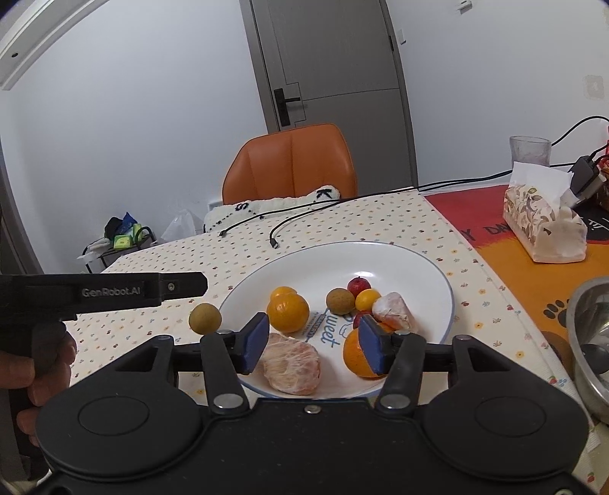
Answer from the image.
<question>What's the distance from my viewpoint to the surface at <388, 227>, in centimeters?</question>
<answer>43.3 centimeters.</answer>
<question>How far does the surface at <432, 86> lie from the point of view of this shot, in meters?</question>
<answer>1.162 meters.</answer>
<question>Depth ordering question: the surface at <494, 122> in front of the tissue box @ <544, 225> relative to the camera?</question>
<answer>No.</answer>
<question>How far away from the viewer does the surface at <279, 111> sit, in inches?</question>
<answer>61.0 inches.</answer>
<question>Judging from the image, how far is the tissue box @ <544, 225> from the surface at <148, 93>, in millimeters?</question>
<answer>2052 millimeters.</answer>
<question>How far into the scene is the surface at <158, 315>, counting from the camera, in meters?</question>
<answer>0.336 meters.</answer>
